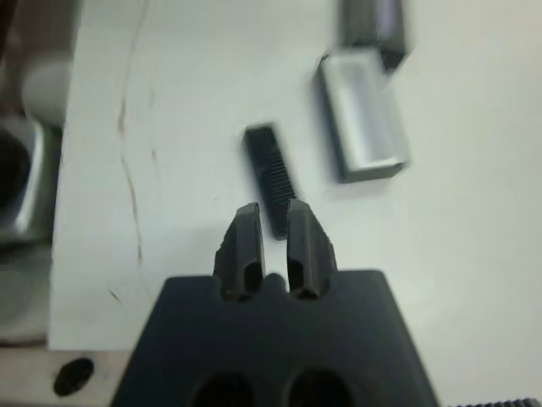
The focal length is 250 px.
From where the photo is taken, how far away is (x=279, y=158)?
0.187 metres

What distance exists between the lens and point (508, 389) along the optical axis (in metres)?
0.177

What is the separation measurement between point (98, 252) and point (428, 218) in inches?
9.84

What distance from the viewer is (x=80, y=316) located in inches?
6.30

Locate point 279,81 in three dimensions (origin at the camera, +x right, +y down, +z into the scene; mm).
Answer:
(-1, -121, 224)

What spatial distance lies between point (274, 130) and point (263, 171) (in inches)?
1.40

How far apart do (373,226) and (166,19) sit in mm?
259

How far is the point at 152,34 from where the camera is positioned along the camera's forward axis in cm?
21.9

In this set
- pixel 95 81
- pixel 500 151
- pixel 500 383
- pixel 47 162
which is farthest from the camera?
pixel 47 162

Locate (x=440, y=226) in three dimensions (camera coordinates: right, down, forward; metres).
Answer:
(0.132, 0.008, 0.207)

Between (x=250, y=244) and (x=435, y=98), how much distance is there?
0.839ft

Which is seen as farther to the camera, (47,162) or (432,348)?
(47,162)

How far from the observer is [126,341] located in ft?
0.524

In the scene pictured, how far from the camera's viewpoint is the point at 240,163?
0.200m

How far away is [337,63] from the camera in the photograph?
0.686ft

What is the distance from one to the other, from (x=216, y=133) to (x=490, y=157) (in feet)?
0.819

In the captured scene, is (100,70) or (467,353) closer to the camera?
(467,353)

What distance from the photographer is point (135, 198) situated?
183 mm

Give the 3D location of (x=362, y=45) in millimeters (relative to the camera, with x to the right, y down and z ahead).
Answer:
(70, -146, 213)

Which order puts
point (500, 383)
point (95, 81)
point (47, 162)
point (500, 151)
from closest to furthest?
1. point (500, 383)
2. point (95, 81)
3. point (500, 151)
4. point (47, 162)

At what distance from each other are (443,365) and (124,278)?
23.0cm

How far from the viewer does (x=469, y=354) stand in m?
0.181

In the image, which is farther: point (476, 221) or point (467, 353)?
point (476, 221)
